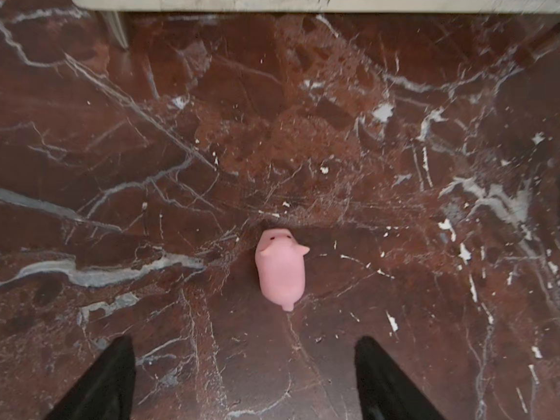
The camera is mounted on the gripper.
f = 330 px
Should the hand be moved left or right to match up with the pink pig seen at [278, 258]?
Right.
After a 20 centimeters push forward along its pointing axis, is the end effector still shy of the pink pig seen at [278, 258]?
no
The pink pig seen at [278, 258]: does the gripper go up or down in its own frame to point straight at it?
Down.
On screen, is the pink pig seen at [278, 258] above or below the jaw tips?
Above.
